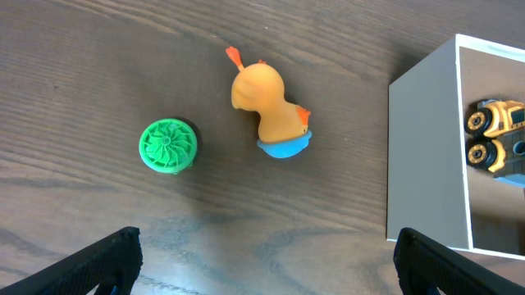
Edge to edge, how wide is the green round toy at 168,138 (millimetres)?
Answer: 51 millimetres
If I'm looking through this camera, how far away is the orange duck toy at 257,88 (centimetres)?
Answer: 25.0 centimetres
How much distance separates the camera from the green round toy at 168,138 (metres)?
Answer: 0.244 metres
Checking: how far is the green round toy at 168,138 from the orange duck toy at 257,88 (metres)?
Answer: 0.095 metres
